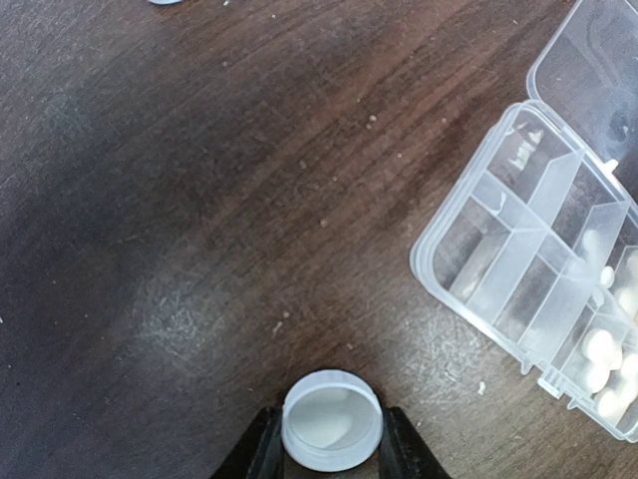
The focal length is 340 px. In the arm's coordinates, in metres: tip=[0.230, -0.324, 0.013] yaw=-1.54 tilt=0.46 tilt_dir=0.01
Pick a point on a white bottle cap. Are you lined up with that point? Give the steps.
White bottle cap: at (333, 414)
Where the gripper would land: (331, 423)
Error right in the image ≈ 0.001 m
Error up in the image ≈ 0.004 m
Image right, in the arm's axes = (cos(yaw), sin(yaw)) = (cos(-1.54), sin(-1.54)) = (0.031, -1.000)
Image up, in the arm's axes = (-sin(yaw), cos(yaw)) = (1.000, 0.031)
Move = error right × image right + error up × image up = 0.001 × (0.031, -1.000) + 0.004 × (1.000, 0.031) = (0.004, -0.001) m
Target = tip + move = (0.230, -0.324) + (0.004, -0.001) = (0.234, -0.325) m
Length of the move = √(0.004² + (-0.001)²) = 0.004 m
Lined up (within 0.02 m)? 0.004 < 0.02, so yes
